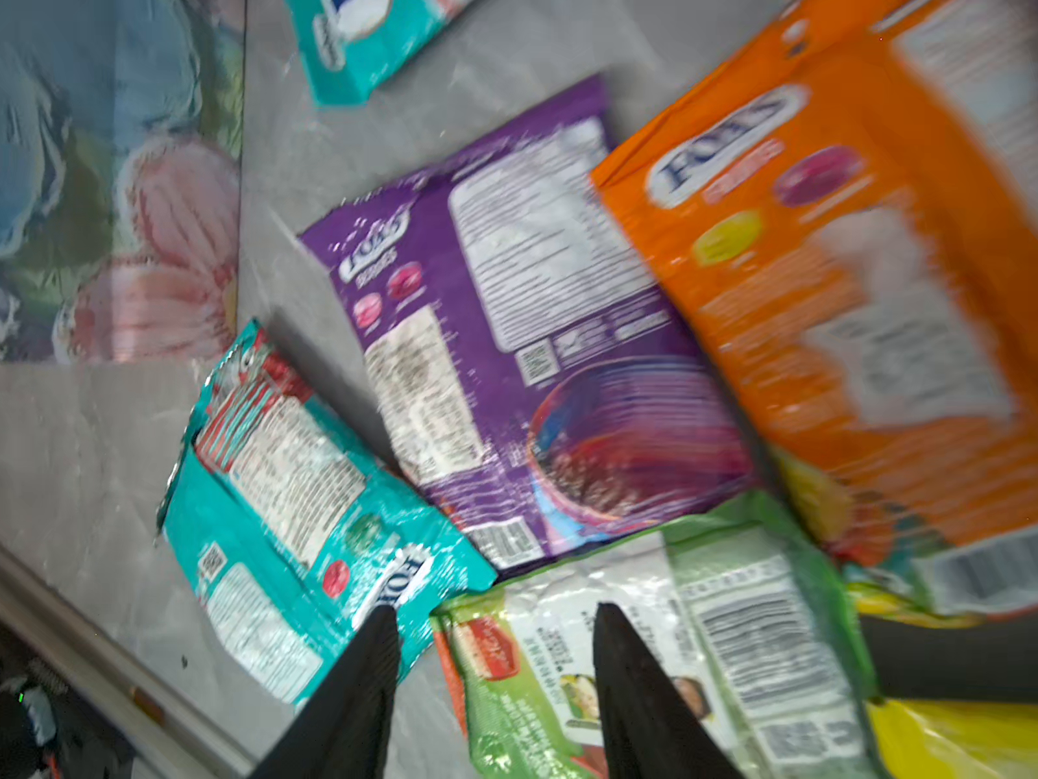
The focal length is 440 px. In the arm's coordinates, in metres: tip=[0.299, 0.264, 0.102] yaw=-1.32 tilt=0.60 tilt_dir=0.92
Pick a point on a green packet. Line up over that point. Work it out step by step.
Green packet: at (728, 641)
Spot straight below the gripper: (562, 528)
Gap right in the image ~ 0.052 m
Gap up in the image ~ -0.026 m
Image right, in the arm's axes = (cos(yaw), sin(yaw)) = (cos(-1.32), sin(-1.32)) = (0.248, -0.969)
Image up, in the arm's axes = (-sin(yaw), cos(yaw)) = (0.969, 0.248)
Move = gap right * image right + gap up * image up = 0.052 * (0.248, -0.969) + (-0.026) * (0.969, 0.248) = (-0.012, -0.057) m
Goal = tip + move = (0.299, 0.264) + (-0.012, -0.057) = (0.287, 0.207) m
Distance to move = sqrt((-0.012)**2 + (-0.057)**2) = 0.058 m
Lined up already (within 0.02 m)? 0.058 >= 0.02, so no
